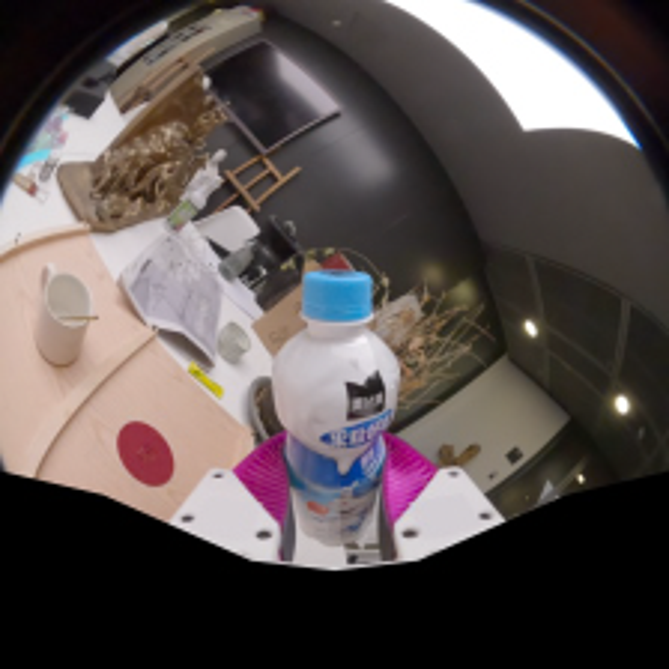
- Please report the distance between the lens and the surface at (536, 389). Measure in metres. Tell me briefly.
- 3.03 m or so.
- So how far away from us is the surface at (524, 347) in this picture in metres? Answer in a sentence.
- That's 3.05 m.
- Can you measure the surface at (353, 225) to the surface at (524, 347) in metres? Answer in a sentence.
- My estimate is 2.93 m.
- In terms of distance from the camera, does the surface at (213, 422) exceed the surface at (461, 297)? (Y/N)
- N.
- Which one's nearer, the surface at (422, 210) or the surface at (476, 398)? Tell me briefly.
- the surface at (422, 210)
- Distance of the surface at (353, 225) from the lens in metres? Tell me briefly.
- 2.35 m from the camera.
